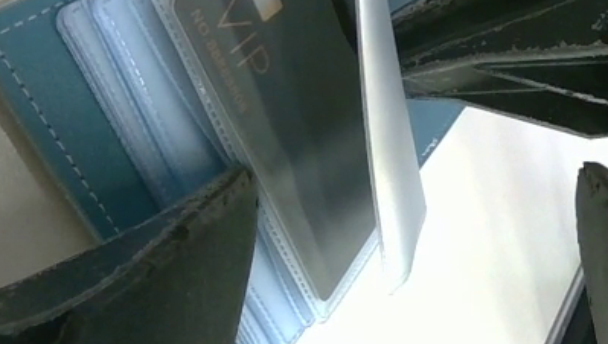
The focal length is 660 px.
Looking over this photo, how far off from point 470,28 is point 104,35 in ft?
0.322

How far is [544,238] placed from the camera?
1.089 ft

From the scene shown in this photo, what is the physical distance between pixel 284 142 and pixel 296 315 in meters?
0.044

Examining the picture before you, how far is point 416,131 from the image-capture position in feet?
0.728

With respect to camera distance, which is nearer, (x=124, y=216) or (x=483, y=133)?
(x=124, y=216)

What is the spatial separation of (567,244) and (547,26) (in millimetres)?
238

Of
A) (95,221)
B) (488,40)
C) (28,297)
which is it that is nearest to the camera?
(28,297)

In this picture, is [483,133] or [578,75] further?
[483,133]

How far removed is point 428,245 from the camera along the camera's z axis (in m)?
0.243

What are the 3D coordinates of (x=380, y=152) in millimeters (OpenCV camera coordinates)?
(18, -4, 152)

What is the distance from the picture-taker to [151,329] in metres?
0.097

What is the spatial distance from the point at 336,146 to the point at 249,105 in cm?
3.1

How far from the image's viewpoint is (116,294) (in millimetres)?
87

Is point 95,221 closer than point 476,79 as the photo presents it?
Yes

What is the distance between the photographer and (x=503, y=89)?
189 mm

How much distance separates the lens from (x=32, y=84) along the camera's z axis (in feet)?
0.418

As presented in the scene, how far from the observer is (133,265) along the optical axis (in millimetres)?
95

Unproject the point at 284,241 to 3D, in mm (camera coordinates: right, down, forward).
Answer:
(-4, 16, 163)

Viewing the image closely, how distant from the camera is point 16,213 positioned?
0.431 feet

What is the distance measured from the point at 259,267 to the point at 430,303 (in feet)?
0.339

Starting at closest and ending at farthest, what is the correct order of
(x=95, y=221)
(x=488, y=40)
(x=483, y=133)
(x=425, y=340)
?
(x=95, y=221) < (x=488, y=40) < (x=425, y=340) < (x=483, y=133)

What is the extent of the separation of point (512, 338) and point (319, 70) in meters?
0.193

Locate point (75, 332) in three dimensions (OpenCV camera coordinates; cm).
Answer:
(-2.4, 1.7, 7.7)
